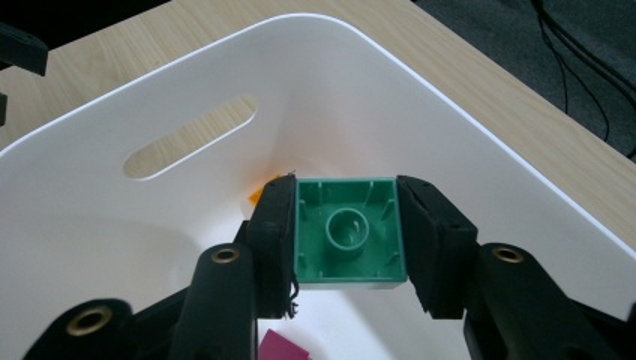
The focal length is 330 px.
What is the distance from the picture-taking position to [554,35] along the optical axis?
127.0 centimetres

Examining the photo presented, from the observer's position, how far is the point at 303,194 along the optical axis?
10.1 centimetres

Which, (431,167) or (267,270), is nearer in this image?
(267,270)

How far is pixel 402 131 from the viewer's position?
6.76 inches

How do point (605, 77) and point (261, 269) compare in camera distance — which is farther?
point (605, 77)

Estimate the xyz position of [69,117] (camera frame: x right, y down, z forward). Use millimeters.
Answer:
(-102, -26, 134)

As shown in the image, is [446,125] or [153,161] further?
[153,161]

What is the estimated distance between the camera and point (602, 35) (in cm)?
126.9

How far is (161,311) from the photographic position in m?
0.063

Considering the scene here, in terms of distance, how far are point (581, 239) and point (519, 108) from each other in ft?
0.813

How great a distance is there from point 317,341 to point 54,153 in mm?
188

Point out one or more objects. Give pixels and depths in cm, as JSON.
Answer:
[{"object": "white bin", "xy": [419, 96], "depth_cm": 14.8}, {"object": "green block", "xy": [345, 254], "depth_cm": 9.1}]

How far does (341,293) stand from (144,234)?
142 millimetres

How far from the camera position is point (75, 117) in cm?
13.5

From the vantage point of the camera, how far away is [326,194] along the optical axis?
0.102 m

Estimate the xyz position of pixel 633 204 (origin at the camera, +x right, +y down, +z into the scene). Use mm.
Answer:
(271, 20, 276)

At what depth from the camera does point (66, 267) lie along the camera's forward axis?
15.5 cm

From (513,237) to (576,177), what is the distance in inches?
7.90
